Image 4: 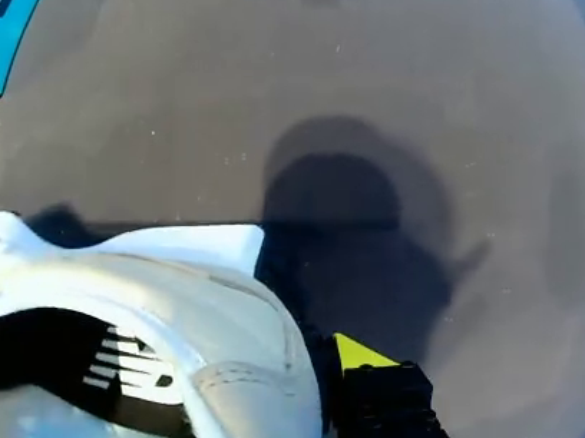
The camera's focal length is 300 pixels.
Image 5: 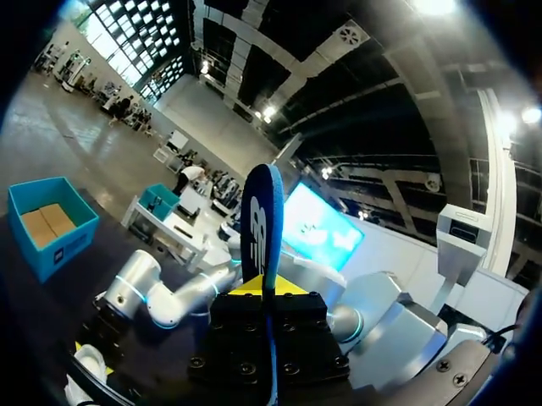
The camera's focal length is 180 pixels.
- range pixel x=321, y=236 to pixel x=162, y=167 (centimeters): 637
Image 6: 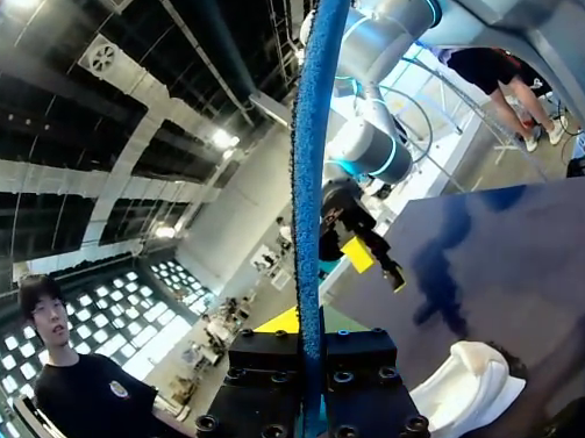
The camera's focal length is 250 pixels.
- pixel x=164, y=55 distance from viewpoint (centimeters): 392
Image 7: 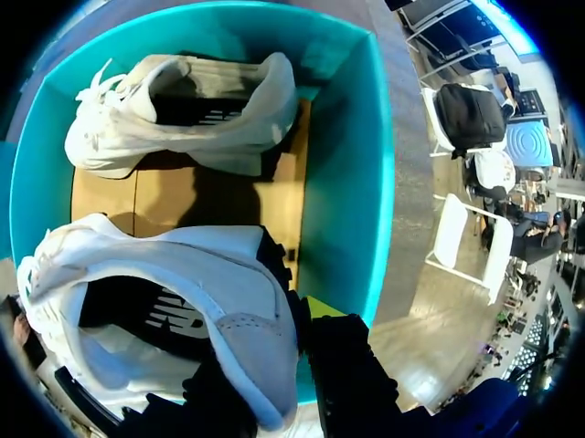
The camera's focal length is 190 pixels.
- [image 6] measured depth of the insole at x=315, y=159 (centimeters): 6
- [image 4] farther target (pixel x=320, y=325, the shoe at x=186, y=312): pixel x=320, y=325
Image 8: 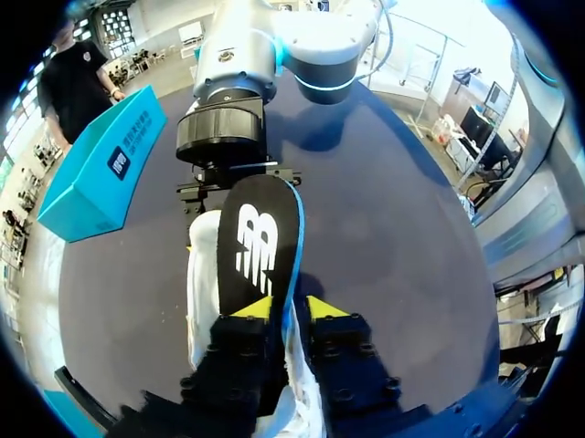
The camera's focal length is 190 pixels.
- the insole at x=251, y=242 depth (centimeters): 12
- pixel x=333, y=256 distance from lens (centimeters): 24
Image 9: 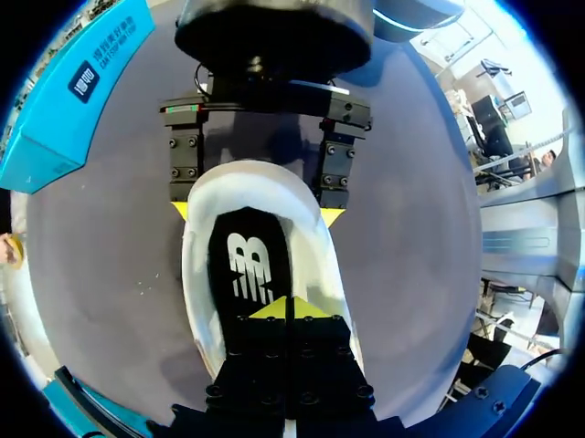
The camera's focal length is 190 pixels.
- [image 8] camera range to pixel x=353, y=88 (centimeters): 47
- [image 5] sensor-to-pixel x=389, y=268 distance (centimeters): 209
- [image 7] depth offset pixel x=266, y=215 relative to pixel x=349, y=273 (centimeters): 9
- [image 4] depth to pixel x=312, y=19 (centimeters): 15
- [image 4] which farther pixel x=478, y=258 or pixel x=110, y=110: pixel x=110, y=110
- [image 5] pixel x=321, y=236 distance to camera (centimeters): 194
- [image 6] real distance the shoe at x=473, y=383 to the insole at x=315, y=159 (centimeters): 28
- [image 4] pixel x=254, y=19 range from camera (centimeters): 16
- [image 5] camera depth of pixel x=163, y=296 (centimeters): 36
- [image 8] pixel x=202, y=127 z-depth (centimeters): 11
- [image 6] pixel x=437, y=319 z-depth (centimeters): 39
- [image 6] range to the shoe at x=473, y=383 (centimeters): 16
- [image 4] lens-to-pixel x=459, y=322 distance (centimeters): 14
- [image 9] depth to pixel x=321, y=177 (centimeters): 12
